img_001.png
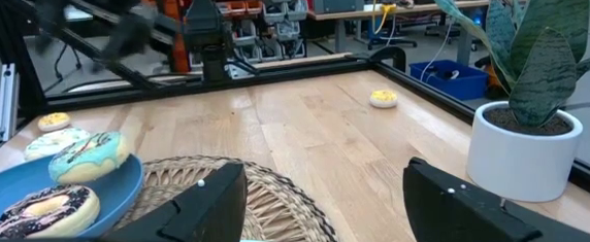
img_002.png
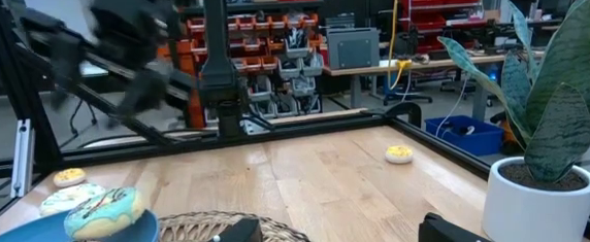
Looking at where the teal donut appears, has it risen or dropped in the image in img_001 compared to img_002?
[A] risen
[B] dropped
A
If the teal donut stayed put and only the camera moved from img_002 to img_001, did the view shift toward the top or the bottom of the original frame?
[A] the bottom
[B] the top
A
